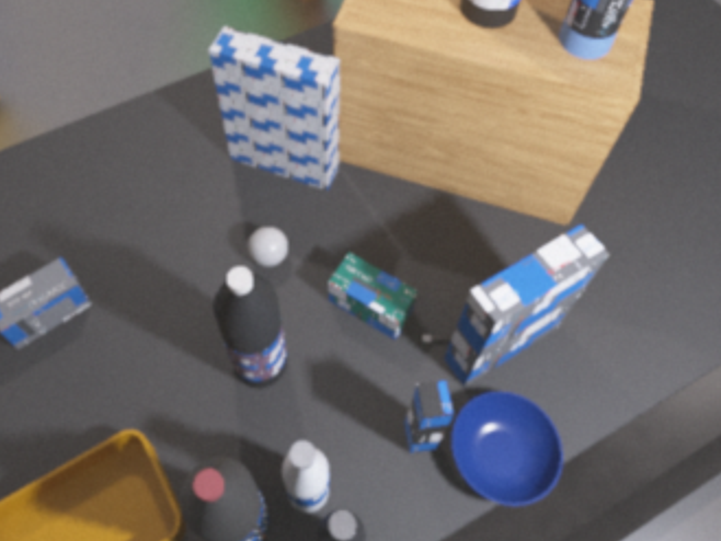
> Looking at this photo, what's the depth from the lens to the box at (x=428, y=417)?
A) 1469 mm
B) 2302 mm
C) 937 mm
C) 937 mm
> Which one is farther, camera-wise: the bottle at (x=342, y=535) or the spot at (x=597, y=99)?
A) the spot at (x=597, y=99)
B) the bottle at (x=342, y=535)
A) the spot at (x=597, y=99)
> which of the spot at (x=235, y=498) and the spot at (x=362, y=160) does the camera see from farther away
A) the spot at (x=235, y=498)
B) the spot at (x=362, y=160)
B) the spot at (x=362, y=160)
